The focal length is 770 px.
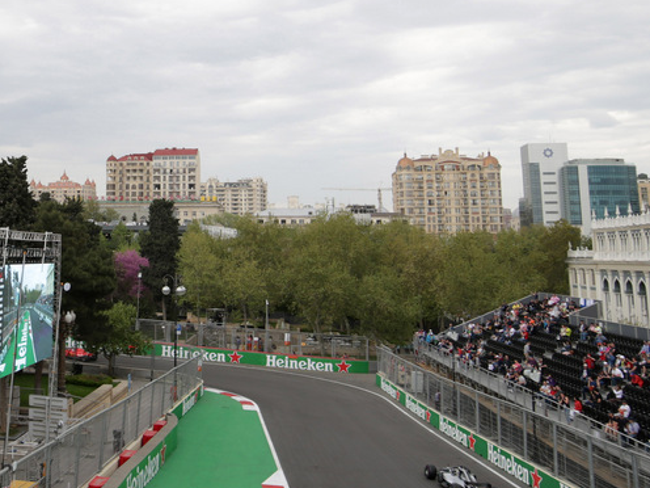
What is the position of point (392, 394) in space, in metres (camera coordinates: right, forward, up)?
(1.75, 26.84, -4.61)

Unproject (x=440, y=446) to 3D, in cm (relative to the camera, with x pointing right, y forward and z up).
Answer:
(241, 2059, -468)

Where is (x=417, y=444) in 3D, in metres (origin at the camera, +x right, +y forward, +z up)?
(1.89, 20.71, -4.69)

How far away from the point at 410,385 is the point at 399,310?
9.78 m

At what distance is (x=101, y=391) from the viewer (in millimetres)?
22627

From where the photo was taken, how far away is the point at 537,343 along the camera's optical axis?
104 feet

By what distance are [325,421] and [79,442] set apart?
11.6 metres

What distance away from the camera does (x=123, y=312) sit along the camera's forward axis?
89.1 ft

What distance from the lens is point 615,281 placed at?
3874cm

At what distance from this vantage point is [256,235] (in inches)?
1958

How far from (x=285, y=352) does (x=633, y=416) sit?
1680cm

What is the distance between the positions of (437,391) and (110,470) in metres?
11.4

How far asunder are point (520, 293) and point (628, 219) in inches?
462

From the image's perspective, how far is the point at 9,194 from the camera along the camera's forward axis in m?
25.3

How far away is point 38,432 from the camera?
646 inches

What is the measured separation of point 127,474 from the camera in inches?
537

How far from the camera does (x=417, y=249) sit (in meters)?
46.0
